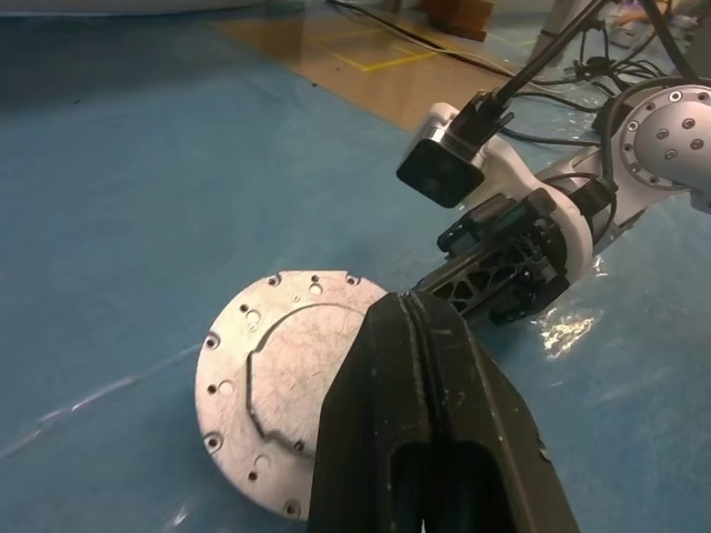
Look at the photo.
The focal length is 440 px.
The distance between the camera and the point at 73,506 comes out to 15 cm.
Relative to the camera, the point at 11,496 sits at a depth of 15 cm.
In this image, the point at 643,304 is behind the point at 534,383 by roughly 7 cm.
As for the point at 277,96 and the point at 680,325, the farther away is the point at 277,96.
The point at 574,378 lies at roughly 24 cm from the camera.
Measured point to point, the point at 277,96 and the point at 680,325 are 40 cm apart.
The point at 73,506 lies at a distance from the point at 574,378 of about 23 cm.
